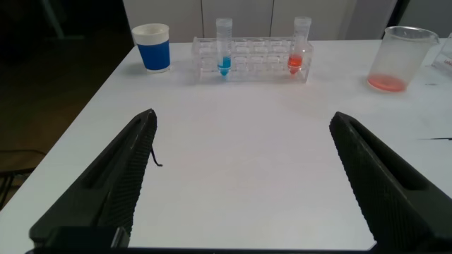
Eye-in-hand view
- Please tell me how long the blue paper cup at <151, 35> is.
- 10.6 cm.
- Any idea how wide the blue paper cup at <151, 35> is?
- 6.2 cm.
